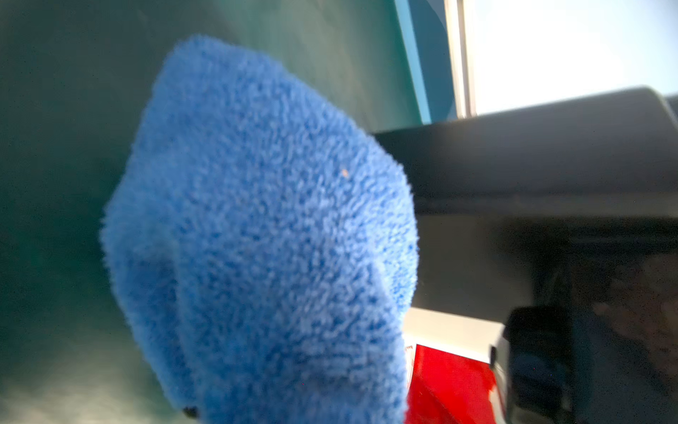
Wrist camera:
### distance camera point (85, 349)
The camera is 8.8 cm from point (85, 349).

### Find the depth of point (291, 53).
Estimated at 17.0 cm.

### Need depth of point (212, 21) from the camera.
Roughly 12.3 cm from the viewpoint.

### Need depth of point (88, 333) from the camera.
Roughly 8.9 cm.

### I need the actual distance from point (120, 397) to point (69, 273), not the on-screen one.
Just about 5.5 cm.

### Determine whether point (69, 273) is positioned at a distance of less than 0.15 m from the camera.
yes

